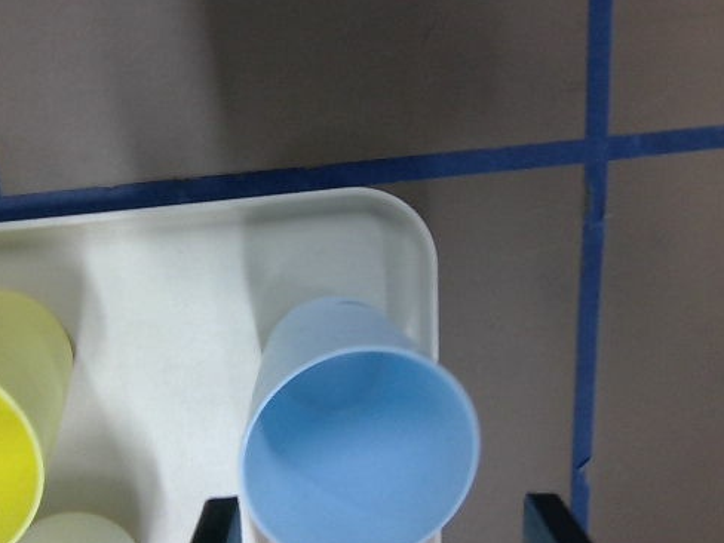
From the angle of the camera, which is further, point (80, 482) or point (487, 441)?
point (487, 441)

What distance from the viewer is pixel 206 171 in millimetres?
265

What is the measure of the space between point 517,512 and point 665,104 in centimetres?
19.9

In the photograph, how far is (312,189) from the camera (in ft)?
0.904

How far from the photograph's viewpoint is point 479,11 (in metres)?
0.267

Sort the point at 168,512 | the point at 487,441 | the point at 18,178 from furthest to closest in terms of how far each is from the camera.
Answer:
the point at 487,441
the point at 168,512
the point at 18,178

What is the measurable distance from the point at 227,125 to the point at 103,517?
179 mm

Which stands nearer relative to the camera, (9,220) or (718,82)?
(9,220)

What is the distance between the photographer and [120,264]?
26.7cm

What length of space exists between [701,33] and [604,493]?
0.705 ft

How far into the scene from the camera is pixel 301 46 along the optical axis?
0.847 ft

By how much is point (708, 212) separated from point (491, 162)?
10.3 centimetres

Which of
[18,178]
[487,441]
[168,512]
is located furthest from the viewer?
[487,441]

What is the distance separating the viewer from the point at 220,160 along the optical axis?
265 millimetres

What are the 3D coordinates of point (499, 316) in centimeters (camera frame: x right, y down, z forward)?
(6.0, 2.0, 30.7)

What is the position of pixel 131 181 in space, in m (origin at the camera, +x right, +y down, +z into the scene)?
(-0.089, -0.035, 0.261)

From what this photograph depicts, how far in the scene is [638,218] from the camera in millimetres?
305

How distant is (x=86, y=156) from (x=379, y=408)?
150 millimetres

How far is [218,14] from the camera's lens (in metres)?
0.249

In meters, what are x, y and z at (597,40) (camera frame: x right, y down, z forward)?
(0.093, -0.091, 0.278)

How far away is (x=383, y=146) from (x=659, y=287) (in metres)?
0.143

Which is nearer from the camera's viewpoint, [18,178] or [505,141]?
[18,178]

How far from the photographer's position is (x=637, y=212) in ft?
0.996
